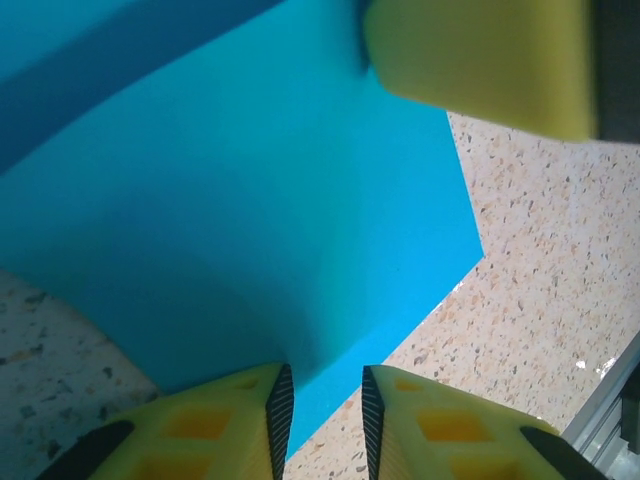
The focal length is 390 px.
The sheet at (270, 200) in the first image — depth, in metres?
0.081 m
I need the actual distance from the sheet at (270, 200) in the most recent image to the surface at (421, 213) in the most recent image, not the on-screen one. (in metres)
0.047 m
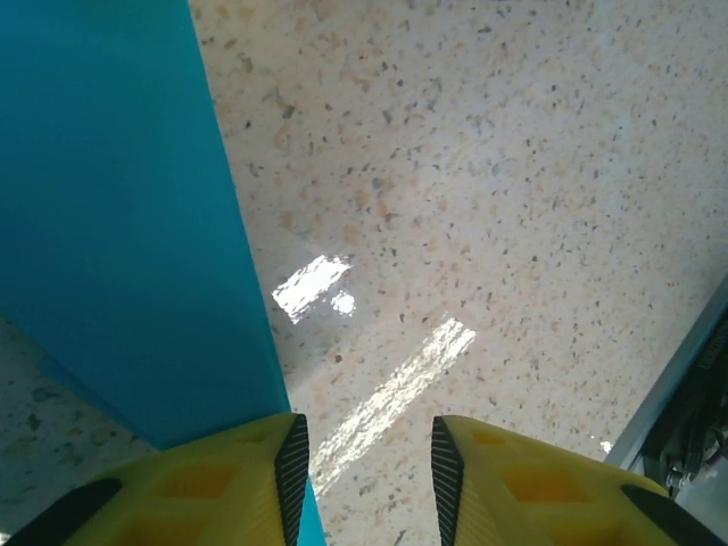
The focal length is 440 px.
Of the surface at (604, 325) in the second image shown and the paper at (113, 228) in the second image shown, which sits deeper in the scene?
the surface at (604, 325) in the second image shown
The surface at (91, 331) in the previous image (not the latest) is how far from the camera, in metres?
0.068 m
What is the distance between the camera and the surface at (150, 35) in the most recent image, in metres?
0.073 m
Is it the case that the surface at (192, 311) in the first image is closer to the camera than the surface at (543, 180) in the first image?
yes
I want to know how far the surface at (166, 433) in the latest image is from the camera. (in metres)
0.088 m
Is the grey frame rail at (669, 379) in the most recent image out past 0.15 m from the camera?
yes
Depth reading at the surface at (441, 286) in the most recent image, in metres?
0.130 m
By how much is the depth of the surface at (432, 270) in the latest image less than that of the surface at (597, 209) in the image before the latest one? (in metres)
0.047 m
